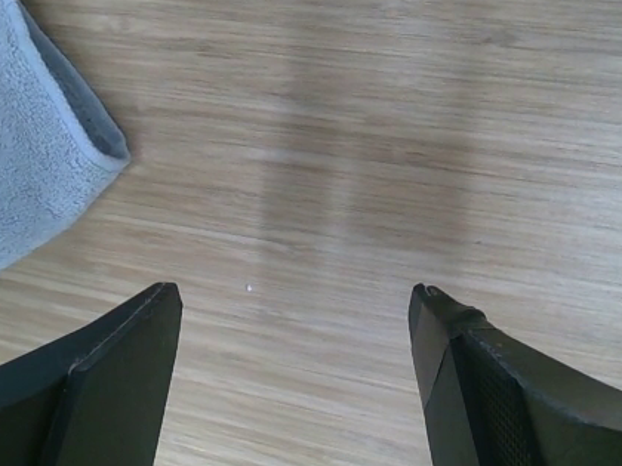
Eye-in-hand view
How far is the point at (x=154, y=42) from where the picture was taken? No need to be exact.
20 cm
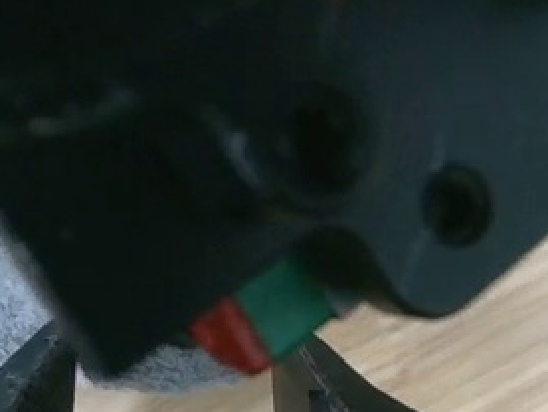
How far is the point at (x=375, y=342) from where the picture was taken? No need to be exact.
16 cm
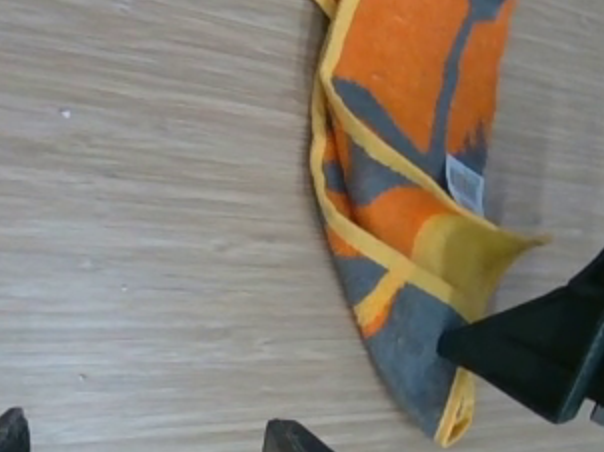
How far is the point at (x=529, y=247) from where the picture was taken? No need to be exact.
44 cm
